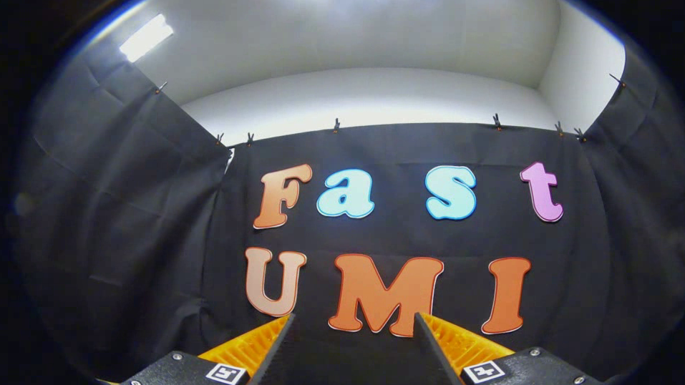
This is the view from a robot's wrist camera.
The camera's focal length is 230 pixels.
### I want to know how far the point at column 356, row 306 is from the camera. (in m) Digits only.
0.613

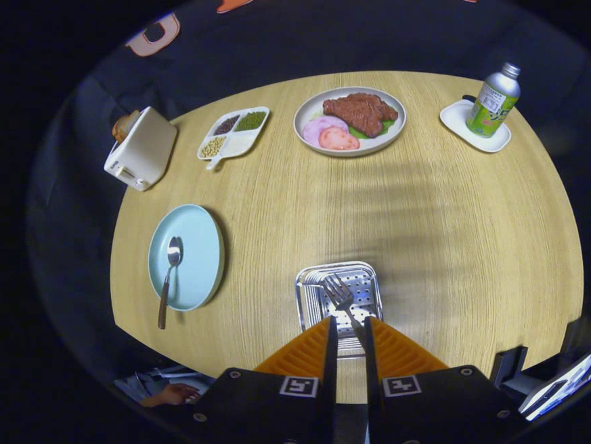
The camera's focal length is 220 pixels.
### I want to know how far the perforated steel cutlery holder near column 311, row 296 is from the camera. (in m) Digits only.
0.281

